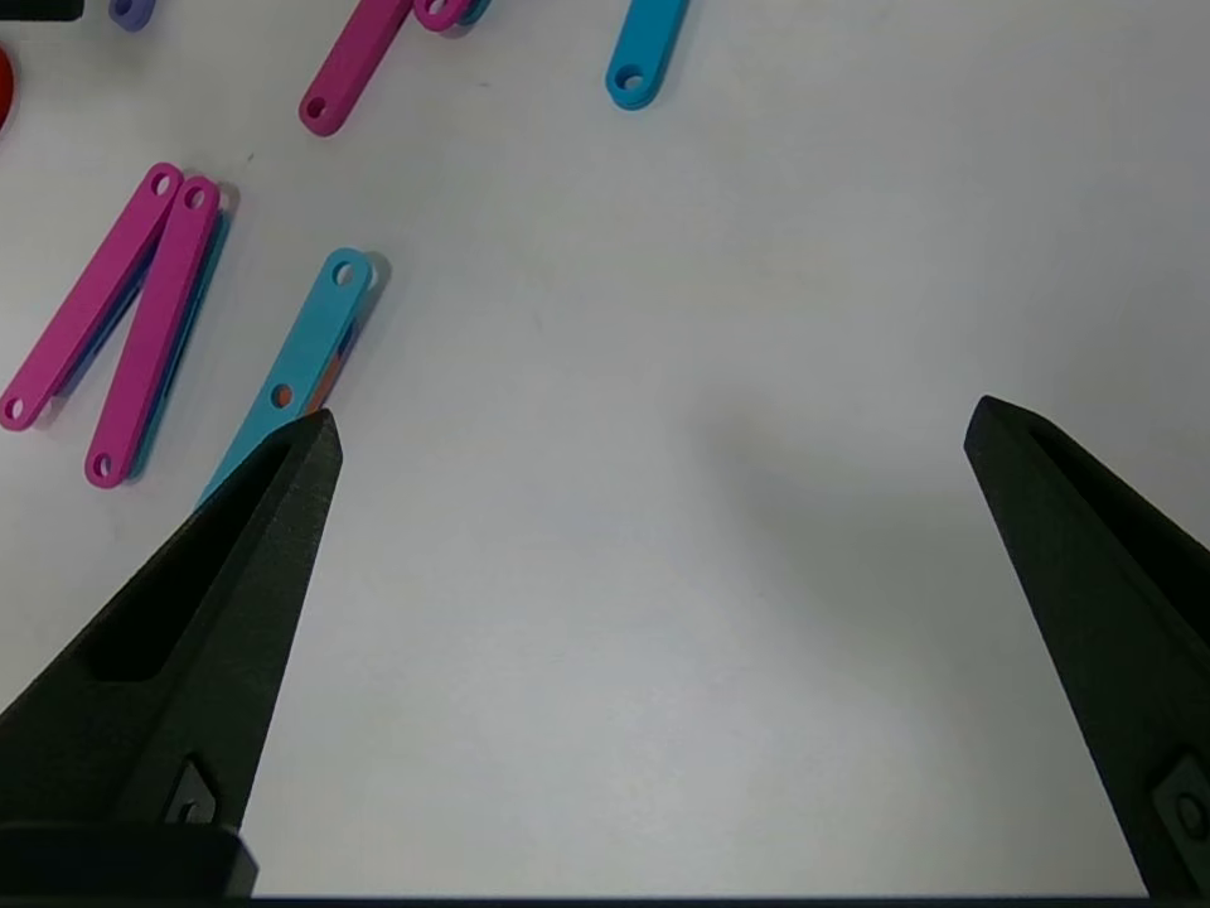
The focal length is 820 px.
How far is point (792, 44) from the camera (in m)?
0.274
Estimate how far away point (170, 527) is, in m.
0.319
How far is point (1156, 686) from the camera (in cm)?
8.2
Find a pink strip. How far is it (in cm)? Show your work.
Location: (184, 244)
Edge pixels: (102, 486), (205, 179)
Apparent size = √((205 - 102)² + (486 - 179)²) = 324 px
Physical size ≈ 12.9 cm
Depth = focal length × physical size / apparent size = 820 × 12.9 / 324 = 32.6 cm
